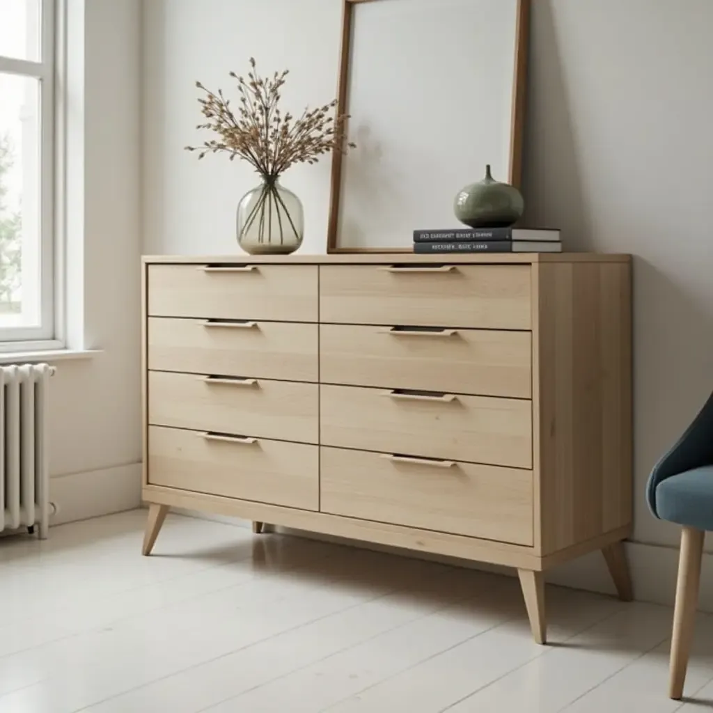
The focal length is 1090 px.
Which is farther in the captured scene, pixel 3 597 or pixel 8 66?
pixel 8 66

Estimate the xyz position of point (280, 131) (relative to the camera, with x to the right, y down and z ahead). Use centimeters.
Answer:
(-22, -67, 322)

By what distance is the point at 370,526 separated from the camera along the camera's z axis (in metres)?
2.65

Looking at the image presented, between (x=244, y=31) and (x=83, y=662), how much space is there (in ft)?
6.76

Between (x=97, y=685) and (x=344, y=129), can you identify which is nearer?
(x=97, y=685)

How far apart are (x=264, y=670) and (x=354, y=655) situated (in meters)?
0.21

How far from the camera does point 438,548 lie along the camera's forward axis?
99.8 inches

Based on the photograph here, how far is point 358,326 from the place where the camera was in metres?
2.64

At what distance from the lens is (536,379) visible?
2.35 meters

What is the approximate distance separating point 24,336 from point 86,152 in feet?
2.08

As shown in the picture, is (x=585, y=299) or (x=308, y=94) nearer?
(x=585, y=299)

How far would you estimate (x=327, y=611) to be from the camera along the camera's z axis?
8.57 ft

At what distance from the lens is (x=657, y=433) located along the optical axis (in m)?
2.67

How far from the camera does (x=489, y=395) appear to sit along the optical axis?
2432mm

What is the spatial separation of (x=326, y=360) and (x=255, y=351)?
243 mm

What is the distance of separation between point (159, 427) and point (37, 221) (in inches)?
37.2

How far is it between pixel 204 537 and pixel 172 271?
87 centimetres

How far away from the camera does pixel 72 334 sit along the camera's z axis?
3619 millimetres

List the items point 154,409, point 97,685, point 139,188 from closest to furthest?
point 97,685 → point 154,409 → point 139,188

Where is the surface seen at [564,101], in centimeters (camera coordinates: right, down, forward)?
(53, -65, 276)

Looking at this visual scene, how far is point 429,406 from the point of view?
8.29ft

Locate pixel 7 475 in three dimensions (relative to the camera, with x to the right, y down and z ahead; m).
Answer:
(-1.05, 0.36, 3.28)

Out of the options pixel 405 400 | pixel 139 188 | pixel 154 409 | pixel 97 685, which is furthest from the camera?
pixel 139 188
